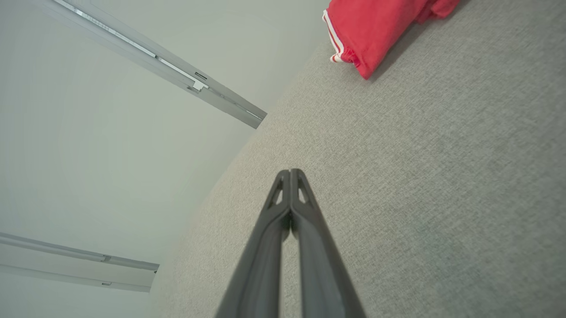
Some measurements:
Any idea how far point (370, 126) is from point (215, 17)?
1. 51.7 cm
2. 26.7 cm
1

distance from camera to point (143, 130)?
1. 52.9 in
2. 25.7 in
2

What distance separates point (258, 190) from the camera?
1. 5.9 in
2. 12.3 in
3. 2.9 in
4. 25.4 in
2

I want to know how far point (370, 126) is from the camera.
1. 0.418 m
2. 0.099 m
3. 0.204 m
3

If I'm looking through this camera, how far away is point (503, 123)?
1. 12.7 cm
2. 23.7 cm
1

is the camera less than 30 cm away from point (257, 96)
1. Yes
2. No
2

